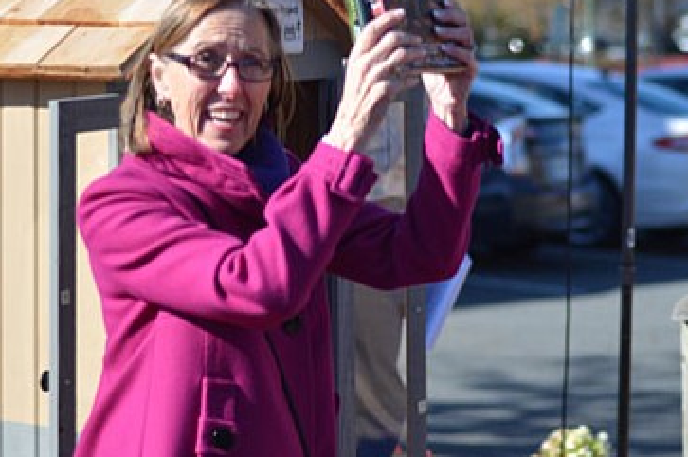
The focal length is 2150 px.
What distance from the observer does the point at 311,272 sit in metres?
3.09

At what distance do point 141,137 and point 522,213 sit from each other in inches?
508

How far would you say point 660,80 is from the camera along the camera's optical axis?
69.0 ft

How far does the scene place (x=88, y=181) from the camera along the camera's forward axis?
4700 millimetres

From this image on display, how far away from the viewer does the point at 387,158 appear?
547cm

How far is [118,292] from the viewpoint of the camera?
3247mm

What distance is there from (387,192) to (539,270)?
435 inches

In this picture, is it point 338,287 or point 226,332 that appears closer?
point 226,332

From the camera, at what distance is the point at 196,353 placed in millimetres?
3196

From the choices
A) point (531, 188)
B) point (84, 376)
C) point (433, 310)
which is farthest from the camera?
point (531, 188)

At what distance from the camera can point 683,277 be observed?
16508mm

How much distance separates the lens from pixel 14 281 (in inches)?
195

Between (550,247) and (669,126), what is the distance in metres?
1.54

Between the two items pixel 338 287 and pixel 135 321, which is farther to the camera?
pixel 338 287

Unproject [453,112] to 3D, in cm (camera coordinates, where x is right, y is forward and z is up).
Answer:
(18, 347, 19)

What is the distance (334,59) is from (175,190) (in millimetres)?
2047

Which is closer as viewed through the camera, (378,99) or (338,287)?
(378,99)

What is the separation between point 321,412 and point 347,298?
1781mm

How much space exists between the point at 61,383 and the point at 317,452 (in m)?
1.00

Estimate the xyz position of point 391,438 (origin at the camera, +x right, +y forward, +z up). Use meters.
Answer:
(0.12, 5.47, -0.53)

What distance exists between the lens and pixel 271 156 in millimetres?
3447

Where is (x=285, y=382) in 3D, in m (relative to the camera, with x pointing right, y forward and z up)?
(-0.09, 3.31, -0.24)

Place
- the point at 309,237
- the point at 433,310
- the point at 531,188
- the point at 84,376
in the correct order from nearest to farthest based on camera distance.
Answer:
the point at 309,237 → the point at 84,376 → the point at 433,310 → the point at 531,188
